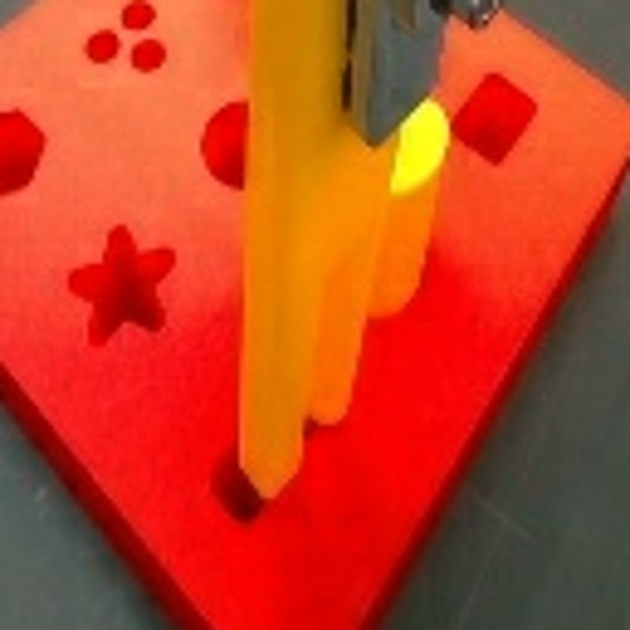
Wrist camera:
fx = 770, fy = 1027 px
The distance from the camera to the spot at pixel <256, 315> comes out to 17 cm.
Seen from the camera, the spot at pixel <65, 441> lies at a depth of 24 cm.
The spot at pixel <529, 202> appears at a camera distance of 29 cm.
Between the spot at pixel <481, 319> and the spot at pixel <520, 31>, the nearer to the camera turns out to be the spot at pixel <481, 319>.
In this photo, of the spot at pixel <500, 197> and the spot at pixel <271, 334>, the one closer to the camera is the spot at pixel <271, 334>.
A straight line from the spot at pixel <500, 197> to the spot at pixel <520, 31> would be 7 cm long.
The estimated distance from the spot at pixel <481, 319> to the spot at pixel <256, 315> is 12 cm.
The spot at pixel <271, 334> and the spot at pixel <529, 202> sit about 15 cm from each other.
